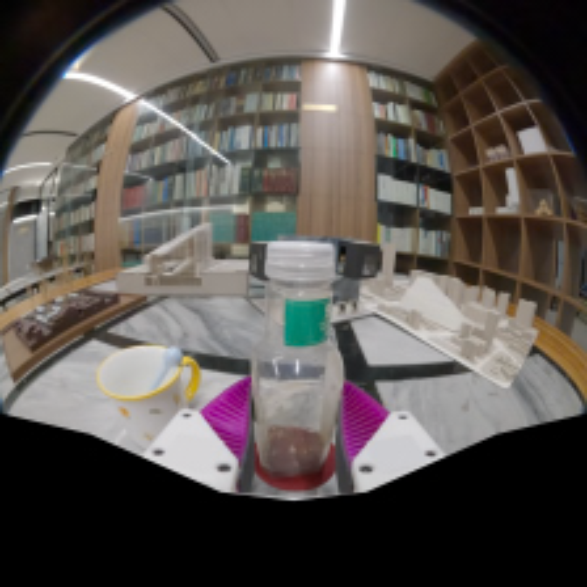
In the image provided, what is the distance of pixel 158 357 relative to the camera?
219 millimetres

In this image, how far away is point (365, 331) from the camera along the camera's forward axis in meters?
0.53

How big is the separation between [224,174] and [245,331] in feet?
6.78

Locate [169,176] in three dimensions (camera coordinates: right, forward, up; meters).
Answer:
(-1.387, 2.026, 1.290)

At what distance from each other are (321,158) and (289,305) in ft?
7.35

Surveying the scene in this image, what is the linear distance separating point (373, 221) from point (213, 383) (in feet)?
6.92

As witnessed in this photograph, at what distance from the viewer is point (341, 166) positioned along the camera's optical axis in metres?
1.94

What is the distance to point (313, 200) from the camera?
202.9 centimetres

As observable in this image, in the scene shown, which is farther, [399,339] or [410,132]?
[410,132]

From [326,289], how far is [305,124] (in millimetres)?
2414

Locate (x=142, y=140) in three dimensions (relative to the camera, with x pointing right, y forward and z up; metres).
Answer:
(-1.931, 1.896, 1.953)

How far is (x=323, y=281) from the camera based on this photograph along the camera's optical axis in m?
0.12

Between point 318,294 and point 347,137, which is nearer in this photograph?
point 318,294

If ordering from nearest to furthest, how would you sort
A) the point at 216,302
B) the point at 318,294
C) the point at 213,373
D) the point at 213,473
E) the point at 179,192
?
the point at 213,473 < the point at 318,294 < the point at 213,373 < the point at 216,302 < the point at 179,192

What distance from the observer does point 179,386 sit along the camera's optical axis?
0.19 m

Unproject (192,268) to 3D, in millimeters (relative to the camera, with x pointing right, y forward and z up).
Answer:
(-358, 755, 86)

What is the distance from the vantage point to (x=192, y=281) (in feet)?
2.42

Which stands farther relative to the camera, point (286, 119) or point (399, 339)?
point (286, 119)

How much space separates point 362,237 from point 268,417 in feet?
7.03

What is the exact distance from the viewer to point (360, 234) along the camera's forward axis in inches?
81.54

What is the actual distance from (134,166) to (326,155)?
232.1 centimetres

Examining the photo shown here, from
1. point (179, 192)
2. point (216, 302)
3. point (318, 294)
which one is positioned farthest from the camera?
point (179, 192)

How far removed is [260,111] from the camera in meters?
1.81
